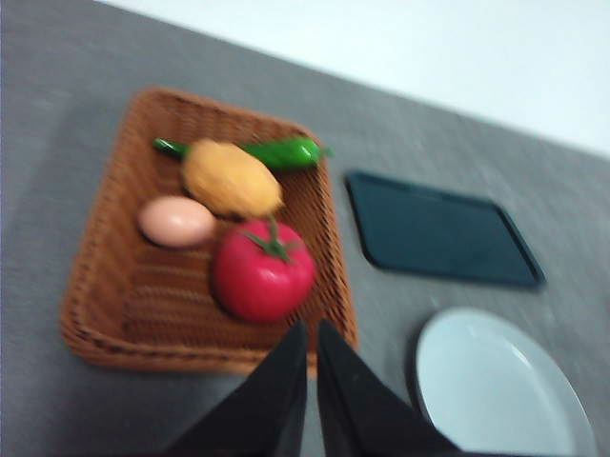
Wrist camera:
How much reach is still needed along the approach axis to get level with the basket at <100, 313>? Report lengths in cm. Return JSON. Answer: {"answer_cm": 14.2}
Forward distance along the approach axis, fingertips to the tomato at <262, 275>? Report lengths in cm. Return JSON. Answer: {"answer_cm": 17.1}
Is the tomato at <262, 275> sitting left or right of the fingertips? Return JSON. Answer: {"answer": "left"}
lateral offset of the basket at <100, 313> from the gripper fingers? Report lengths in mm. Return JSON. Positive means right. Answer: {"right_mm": -139}
